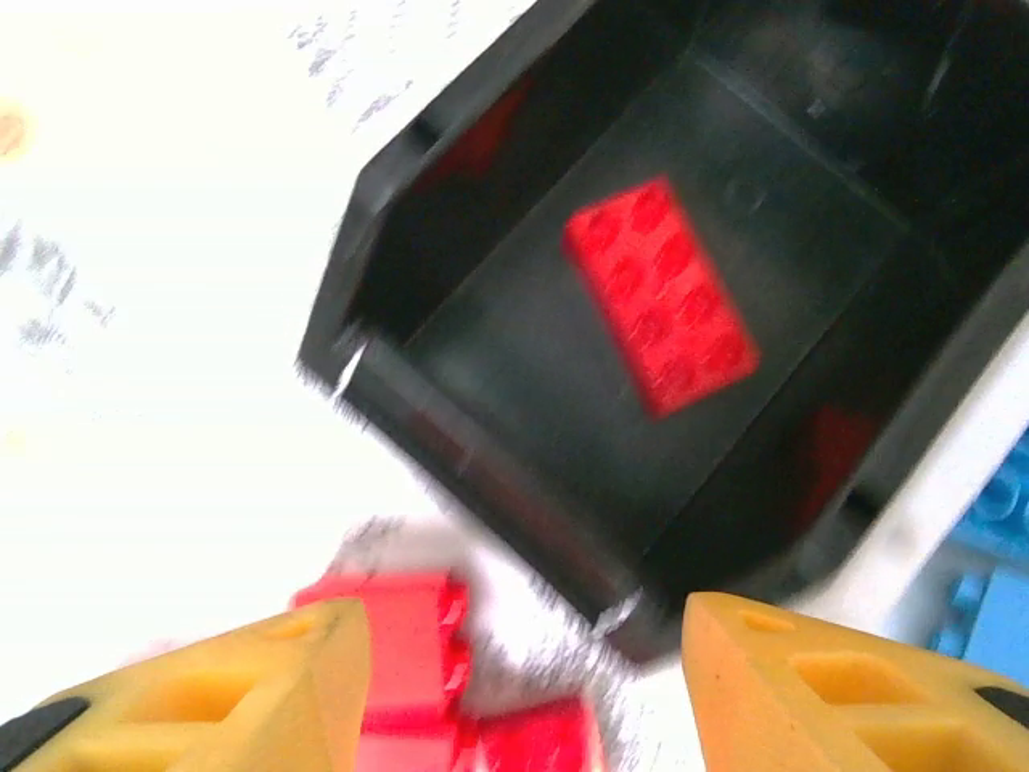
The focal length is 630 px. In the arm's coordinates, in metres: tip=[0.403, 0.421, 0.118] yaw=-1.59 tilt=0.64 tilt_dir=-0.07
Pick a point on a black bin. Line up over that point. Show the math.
Black bin: at (484, 473)
Where the gripper would land: (511, 568)
Gap right in the image: about -0.007 m
Gap up in the image: about 0.026 m
Image right, in the arm's axes = (cos(yaw), sin(yaw)) = (cos(-1.59), sin(-1.59)) = (-0.019, -1.000)
Image up, in the arm's axes = (-sin(yaw), cos(yaw)) = (1.000, -0.019)
Move = gap right * image right + gap up * image up = -0.007 * (-0.019, -1.000) + 0.026 * (1.000, -0.019) = (0.026, 0.007) m
New position = tip + move = (0.403, 0.421) + (0.026, 0.007) = (0.429, 0.428) m
Length of the move = sqrt(0.026^2 + 0.007^2) = 0.027 m
Lined up before moving (within 0.02 m)? 0.027 >= 0.02, so no
